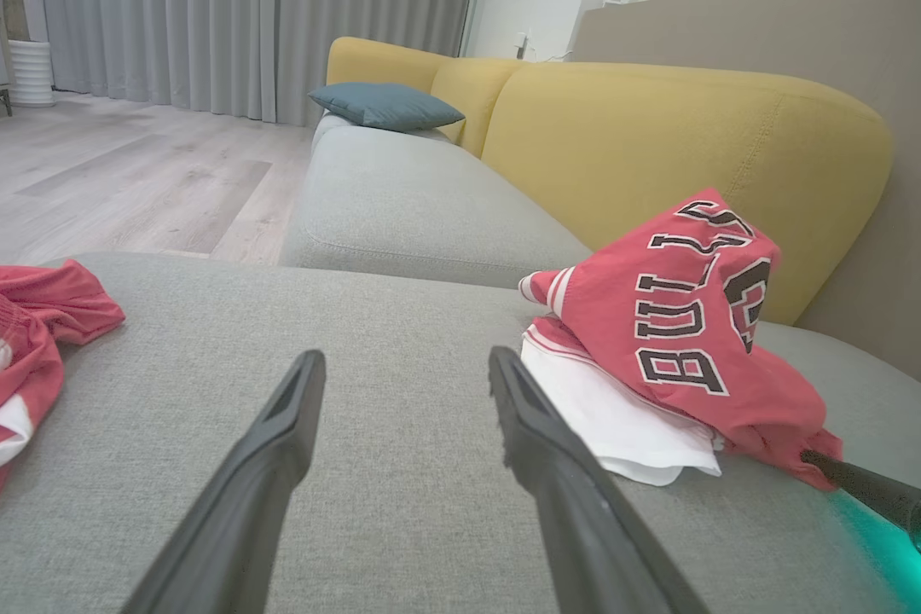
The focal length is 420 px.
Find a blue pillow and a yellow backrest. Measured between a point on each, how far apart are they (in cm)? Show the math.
Blue pillow: pixel (379, 105), depth ≈ 154.6 cm
Yellow backrest: pixel (614, 135), depth ≈ 81.5 cm
Offset across the image ≈ 67.6 cm
Depth offset = 154.6 - 81.5 = 73.1 cm
Distance = sqrt(offset across the image^2 + depth offset^2) = sqrt(67.6^2 + 73.1^2) = 99.6 cm
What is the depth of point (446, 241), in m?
0.650
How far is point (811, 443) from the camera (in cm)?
26.5
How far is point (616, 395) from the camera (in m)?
0.304
